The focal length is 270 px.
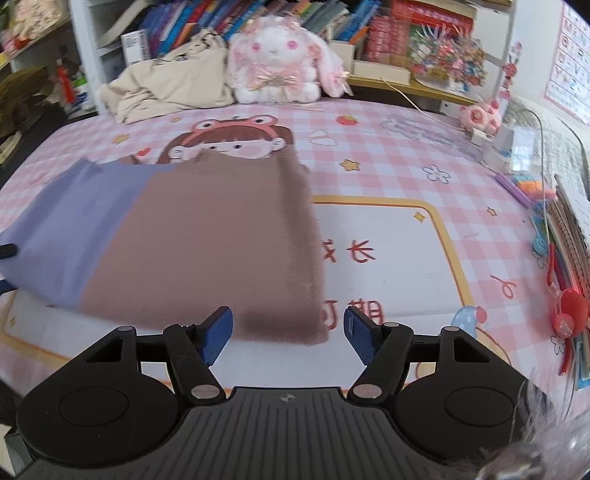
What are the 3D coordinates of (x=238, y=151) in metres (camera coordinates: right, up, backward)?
(-0.064, 0.130, -0.360)

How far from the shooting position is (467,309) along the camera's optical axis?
0.208 metres

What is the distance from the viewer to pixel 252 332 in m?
0.198

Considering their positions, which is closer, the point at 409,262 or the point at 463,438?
the point at 463,438

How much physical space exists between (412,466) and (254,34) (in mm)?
534

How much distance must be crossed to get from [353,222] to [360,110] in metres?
0.303

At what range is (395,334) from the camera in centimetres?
8.4

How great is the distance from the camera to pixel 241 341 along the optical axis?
0.649ft

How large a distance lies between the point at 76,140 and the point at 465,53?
2.893 feet

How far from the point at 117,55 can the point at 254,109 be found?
46.6 cm

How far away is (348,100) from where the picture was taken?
484mm

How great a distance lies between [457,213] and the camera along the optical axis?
285 mm

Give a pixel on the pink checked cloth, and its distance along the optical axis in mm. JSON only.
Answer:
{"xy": [405, 155], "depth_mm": 361}

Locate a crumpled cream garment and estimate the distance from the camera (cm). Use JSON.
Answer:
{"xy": [166, 88], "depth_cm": 45.6}

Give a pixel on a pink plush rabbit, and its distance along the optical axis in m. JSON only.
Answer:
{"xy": [277, 62], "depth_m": 0.399}

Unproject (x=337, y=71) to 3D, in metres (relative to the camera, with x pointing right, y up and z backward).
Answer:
(0.098, 0.323, -0.431)

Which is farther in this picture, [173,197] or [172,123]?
[172,123]

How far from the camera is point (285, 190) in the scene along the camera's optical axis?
0.257 m

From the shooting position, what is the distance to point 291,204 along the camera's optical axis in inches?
9.63

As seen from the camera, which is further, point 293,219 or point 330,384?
point 293,219
